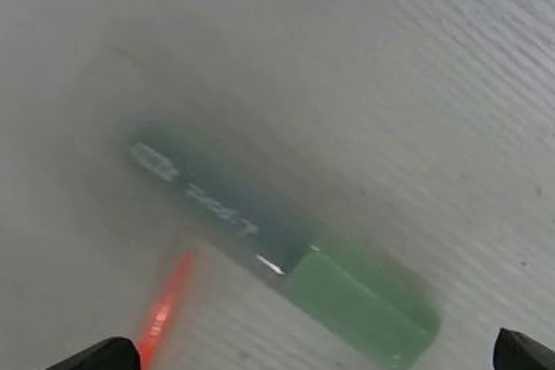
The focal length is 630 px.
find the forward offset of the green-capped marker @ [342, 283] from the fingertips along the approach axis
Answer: 2.9 cm
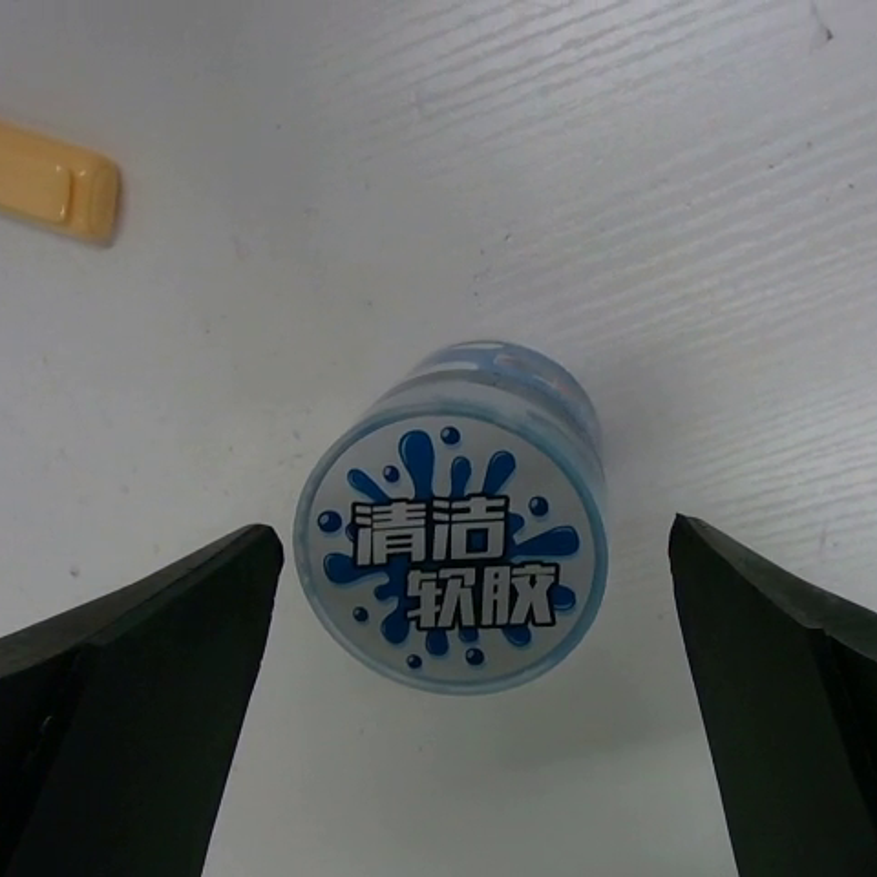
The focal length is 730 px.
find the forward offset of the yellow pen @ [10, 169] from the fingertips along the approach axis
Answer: 9.4 cm
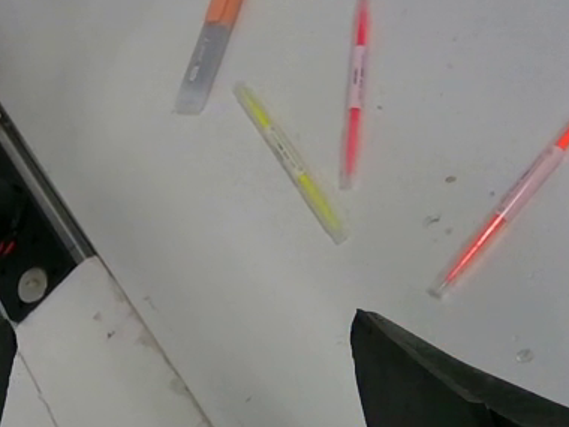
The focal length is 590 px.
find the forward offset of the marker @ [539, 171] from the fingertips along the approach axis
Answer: 15.7 cm
